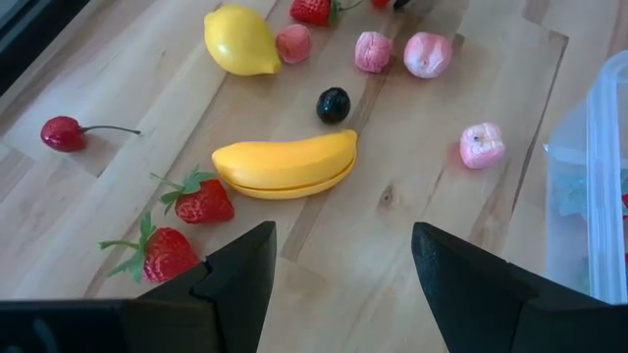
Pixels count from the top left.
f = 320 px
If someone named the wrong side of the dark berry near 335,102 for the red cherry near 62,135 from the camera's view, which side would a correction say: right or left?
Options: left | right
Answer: left
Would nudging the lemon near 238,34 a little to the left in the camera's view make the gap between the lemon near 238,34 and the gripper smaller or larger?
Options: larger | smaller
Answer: larger
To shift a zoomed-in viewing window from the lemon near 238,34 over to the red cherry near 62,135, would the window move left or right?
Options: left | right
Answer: left
